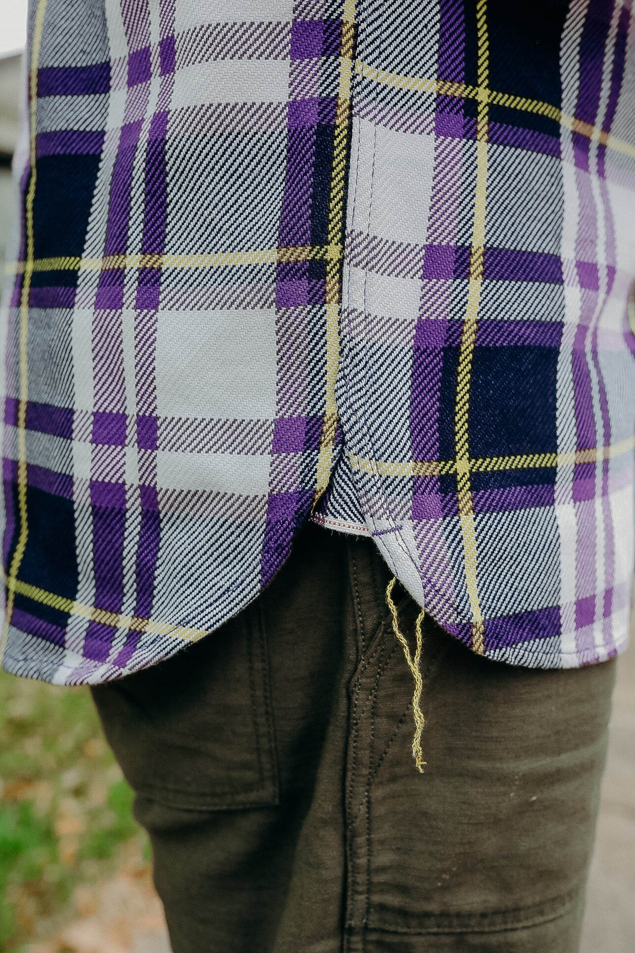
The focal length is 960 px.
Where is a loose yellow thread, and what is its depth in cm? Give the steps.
Location: (414, 670)
Endpoints: (393, 577), (422, 773)
Apparent size = √((422 − 393)² + (773 − 577)²) = 198 px
Real size ≈ 9.5 cm
Distance from the camera = focal length × real size / apparent size = 960 × 9.5 / 198 = 46.1 cm
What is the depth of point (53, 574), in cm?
51.5
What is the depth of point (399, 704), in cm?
47.1
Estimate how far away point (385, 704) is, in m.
0.468
